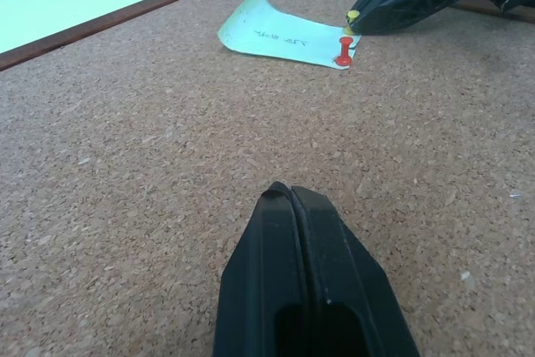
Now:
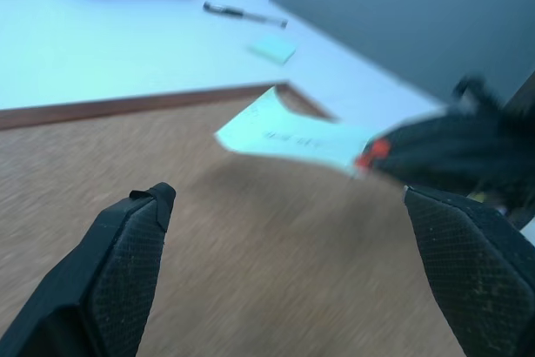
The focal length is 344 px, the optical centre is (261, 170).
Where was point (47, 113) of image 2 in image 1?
out of view
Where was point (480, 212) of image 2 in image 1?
on the gripper
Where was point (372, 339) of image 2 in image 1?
[428, 134]
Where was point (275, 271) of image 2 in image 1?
[284, 108]
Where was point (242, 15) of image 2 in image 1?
out of view
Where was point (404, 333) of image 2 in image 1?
[467, 117]
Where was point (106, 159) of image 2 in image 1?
[64, 77]
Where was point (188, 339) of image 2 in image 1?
[195, 196]
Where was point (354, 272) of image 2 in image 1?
[384, 82]
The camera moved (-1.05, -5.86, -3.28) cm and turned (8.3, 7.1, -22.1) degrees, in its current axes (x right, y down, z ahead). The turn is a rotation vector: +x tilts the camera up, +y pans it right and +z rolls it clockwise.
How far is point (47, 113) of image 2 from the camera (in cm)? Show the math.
Same point in image 1: out of view, so can't triangulate
Estimated depth ≈ 22.4 cm
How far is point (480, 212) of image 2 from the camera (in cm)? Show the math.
Same point in image 1: it moves with the camera, so can't triangulate
Estimated depth ≈ 7.5 cm
